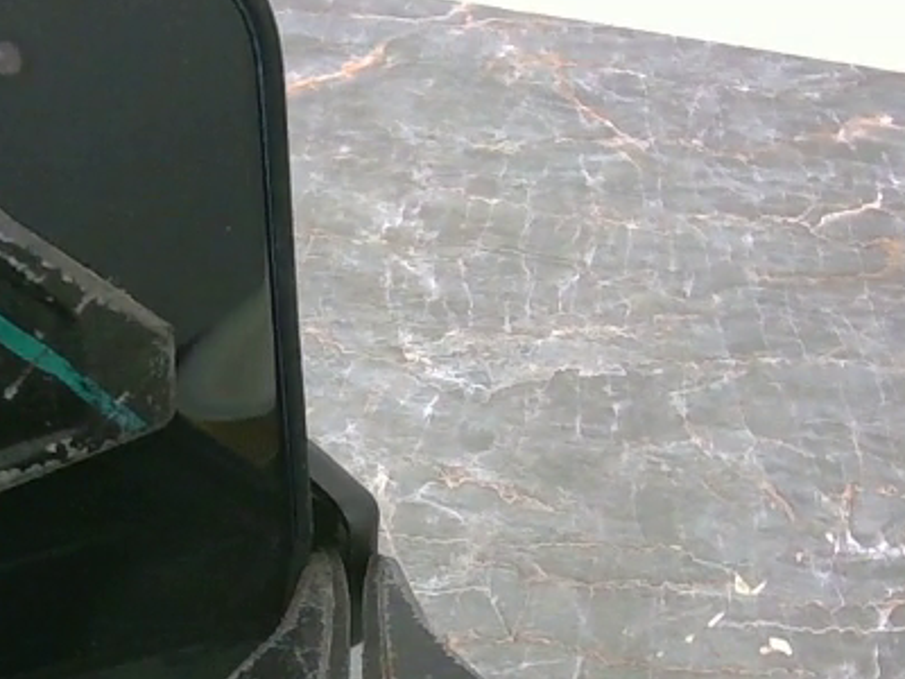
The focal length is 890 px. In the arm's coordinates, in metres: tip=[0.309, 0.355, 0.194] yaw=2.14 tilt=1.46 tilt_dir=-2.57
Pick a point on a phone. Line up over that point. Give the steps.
Phone: at (84, 69)
Spot straight below the gripper: (362, 578)
Error right in the image ~ -0.020 m
Error up in the image ~ 0.010 m
Image right, in the arm's axes = (cos(yaw), sin(yaw)) = (cos(2.14), sin(2.14)) = (-0.539, 0.842)
Image up, in the arm's axes = (-sin(yaw), cos(yaw)) = (-0.842, -0.539)
Move = error right * image right + error up * image up = -0.020 * (-0.539, 0.842) + 0.010 * (-0.842, -0.539) = (0.002, -0.022) m
New position = tip + move = (0.309, 0.355) + (0.002, -0.022) = (0.311, 0.333) m
Distance to move = sqrt(0.002**2 + (-0.022)**2) = 0.022 m
Lined up before moving (within 0.02 m)? 0.022 >= 0.02, so no
